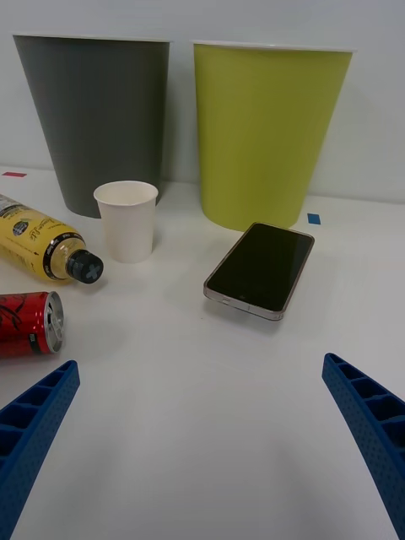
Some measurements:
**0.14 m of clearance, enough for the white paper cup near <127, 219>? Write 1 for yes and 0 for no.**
1

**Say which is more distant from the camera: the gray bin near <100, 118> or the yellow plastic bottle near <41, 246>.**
the gray bin

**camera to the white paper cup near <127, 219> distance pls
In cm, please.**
36.3 cm

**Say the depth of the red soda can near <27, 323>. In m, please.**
0.253 m

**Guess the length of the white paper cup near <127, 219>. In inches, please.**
4.0 in

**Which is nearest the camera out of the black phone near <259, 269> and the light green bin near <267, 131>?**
the black phone

